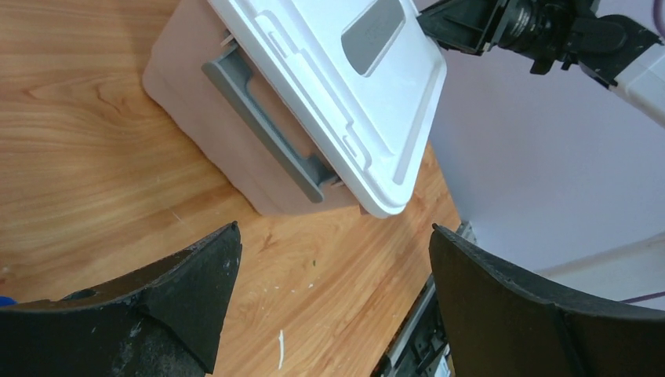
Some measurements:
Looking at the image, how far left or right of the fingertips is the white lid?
Right by 0.006 m.
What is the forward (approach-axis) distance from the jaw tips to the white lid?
0.142 m.
